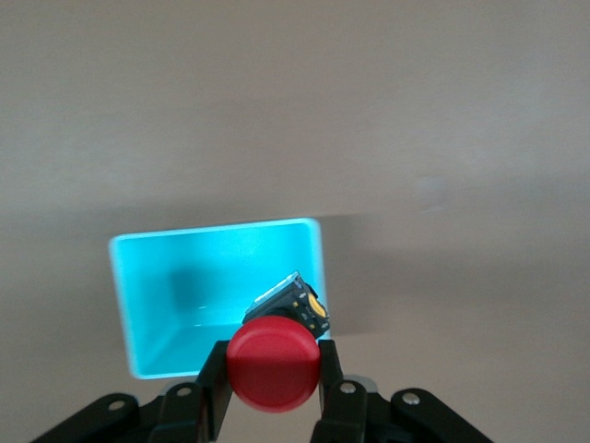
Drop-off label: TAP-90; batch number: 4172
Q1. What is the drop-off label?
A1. TAP-90

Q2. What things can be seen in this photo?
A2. A bin, a round object, a small dark item, gripper jaws

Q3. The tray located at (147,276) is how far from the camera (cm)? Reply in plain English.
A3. Estimated at 28.7 cm.

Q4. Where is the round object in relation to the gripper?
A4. The round object is between the two jaws of the gripper.

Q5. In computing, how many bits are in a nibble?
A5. Four bits

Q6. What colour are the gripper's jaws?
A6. The gripper's jaws are black.

